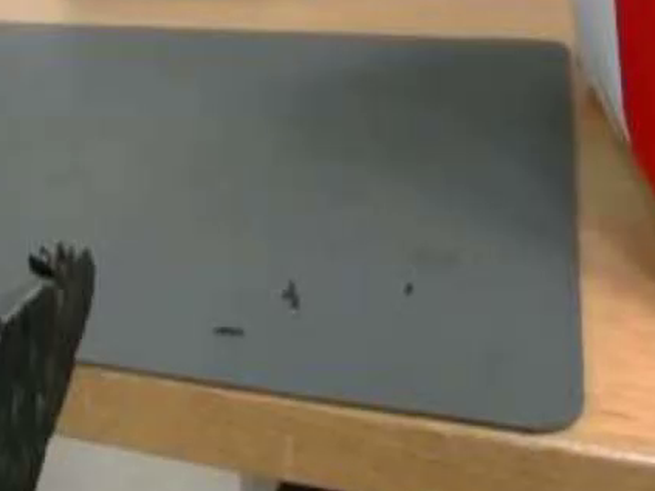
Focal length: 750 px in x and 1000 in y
the spot at (310, 417) z-depth	22.1 cm
more distant of the spot at (598, 158) / the spot at (236, 355)	the spot at (598, 158)
larger camera distance the spot at (366, 154) or the spot at (339, 78)	the spot at (339, 78)
est. distance the spot at (339, 78) to the spot at (443, 135)	11.8 cm
sensor-to-spot at (443, 135) distance	39.9 cm
lens-to-spot at (20, 13) distance	72.8 cm
Distance (the spot at (310, 417), the spot at (20, 13))	61.7 cm
d(the spot at (366, 154), the spot at (236, 355))	16.0 cm
